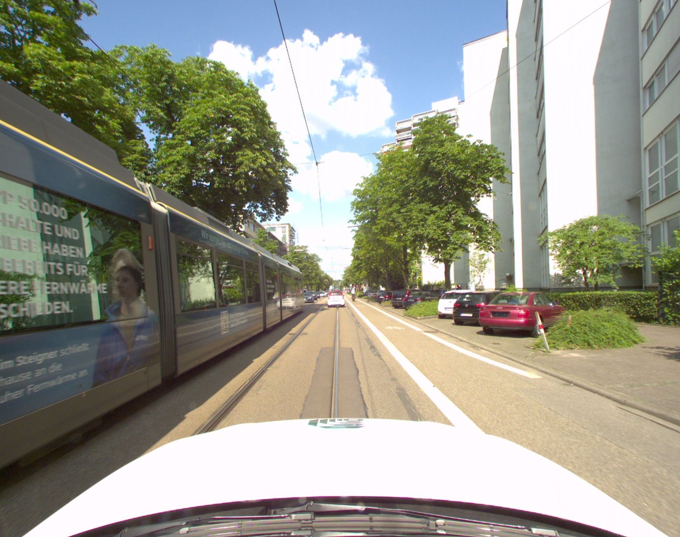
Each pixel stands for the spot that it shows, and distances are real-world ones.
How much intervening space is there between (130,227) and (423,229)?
16188mm

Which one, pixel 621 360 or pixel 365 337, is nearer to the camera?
pixel 621 360

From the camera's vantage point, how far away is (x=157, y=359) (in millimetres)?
4378

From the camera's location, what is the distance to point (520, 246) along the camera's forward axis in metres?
25.7

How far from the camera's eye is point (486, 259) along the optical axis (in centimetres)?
3025

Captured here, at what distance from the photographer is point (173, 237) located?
216 inches

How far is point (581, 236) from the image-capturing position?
1616 cm

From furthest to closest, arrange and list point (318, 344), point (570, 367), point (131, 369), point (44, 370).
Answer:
1. point (318, 344)
2. point (570, 367)
3. point (131, 369)
4. point (44, 370)

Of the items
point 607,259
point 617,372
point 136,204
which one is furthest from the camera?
point 607,259

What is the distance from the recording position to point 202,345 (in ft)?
20.0

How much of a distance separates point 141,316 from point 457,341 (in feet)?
28.7

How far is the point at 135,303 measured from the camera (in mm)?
4196

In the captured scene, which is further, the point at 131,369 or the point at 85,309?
the point at 131,369

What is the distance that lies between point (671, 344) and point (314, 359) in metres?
8.61

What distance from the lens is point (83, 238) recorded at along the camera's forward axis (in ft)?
11.2

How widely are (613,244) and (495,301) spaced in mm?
8199

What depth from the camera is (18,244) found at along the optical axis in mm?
2687

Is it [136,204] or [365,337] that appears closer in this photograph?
[136,204]

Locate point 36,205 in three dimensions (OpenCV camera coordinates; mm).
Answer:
(-2644, -532, 2913)

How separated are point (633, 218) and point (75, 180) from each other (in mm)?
23816

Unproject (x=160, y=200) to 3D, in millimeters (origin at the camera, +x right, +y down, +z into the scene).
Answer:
(-2947, -1083, 5524)

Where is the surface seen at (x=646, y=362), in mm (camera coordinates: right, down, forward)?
(5776, 1778, 6460)

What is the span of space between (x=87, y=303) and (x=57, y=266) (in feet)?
1.67
